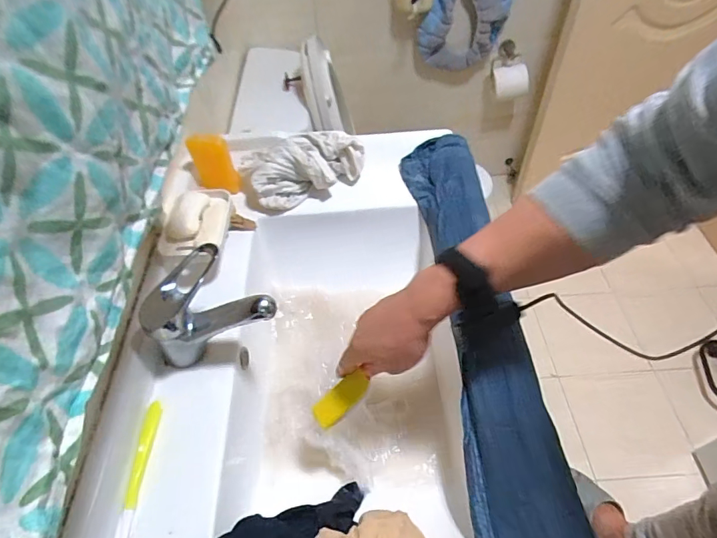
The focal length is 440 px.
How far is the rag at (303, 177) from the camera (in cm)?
72.8
